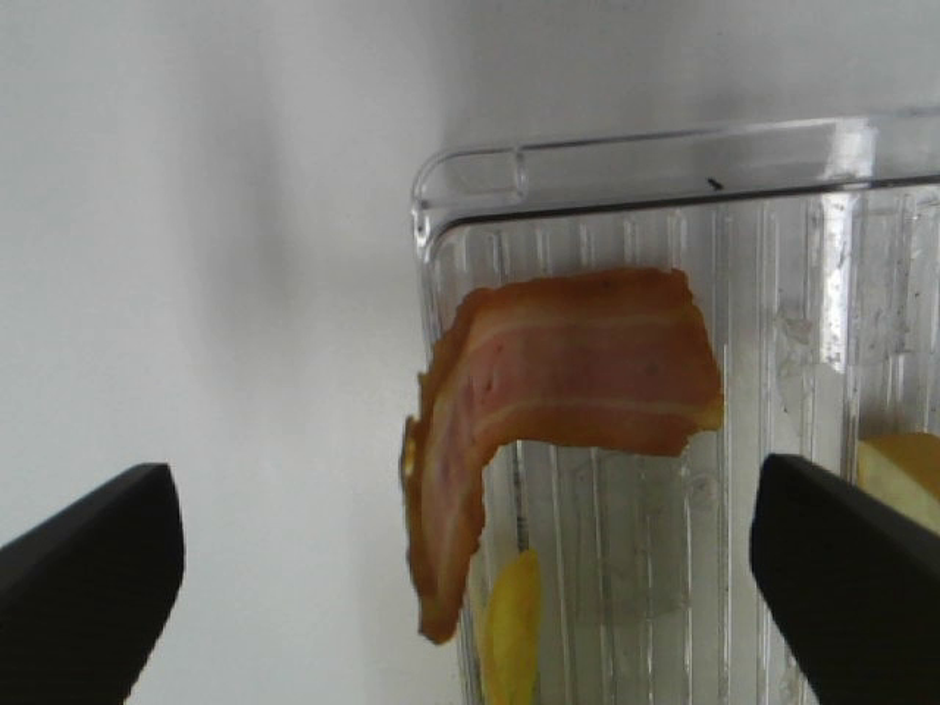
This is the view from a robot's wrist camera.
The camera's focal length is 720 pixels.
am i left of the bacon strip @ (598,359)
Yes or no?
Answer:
Yes
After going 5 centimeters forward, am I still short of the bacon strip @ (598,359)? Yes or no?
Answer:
Yes
